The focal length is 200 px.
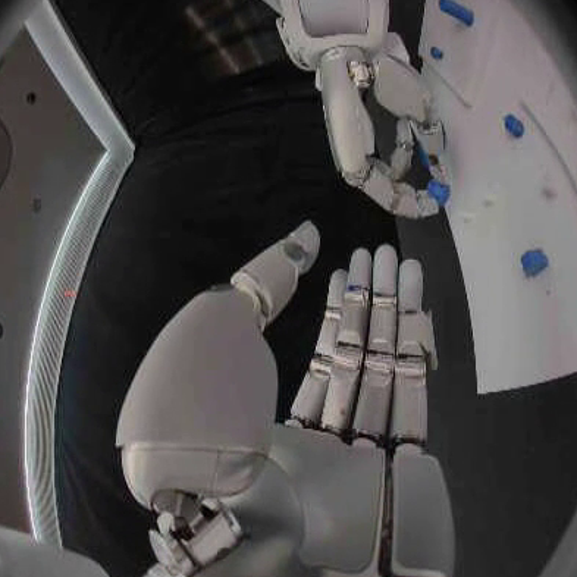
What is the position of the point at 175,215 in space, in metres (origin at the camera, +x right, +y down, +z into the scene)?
(-0.606, -0.331, 0.969)

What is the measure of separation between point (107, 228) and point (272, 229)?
1172mm

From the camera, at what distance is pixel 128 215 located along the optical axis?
103.1 centimetres

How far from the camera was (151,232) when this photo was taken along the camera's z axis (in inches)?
36.99

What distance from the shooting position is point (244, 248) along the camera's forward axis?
0.846 meters

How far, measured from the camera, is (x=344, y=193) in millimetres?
932

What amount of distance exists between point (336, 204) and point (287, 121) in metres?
0.720

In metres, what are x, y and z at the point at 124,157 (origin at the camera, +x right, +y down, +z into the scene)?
(-1.352, -0.920, 1.219)

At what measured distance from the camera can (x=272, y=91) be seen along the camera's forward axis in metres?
1.291

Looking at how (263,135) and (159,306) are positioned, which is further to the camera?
(263,135)

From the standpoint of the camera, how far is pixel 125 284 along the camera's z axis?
0.830 m

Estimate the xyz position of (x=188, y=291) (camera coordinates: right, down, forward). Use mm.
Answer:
(-418, 4, 786)

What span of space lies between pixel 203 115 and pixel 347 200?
129.7 cm

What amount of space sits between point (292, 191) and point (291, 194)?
18mm

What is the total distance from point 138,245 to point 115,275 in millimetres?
191

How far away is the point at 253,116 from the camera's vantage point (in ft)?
4.209

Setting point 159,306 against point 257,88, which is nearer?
point 159,306

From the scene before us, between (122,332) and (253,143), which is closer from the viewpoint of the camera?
(122,332)

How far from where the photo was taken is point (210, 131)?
127.2cm

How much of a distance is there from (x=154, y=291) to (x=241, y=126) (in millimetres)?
1059

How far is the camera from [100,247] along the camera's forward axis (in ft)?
3.150
